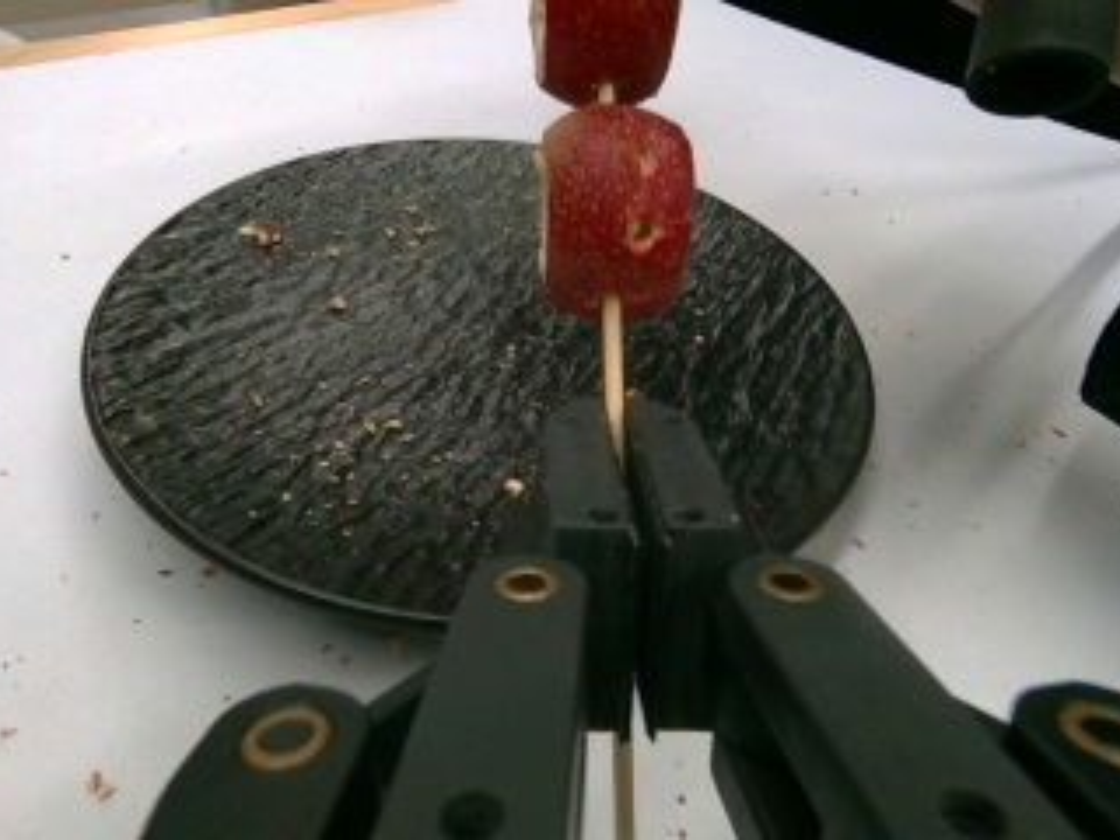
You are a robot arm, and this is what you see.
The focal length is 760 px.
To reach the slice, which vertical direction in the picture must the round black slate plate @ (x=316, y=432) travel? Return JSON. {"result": "up"}
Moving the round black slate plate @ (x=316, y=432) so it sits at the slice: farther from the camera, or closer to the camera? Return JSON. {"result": "closer"}
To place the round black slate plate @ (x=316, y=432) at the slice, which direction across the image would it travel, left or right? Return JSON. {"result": "right"}
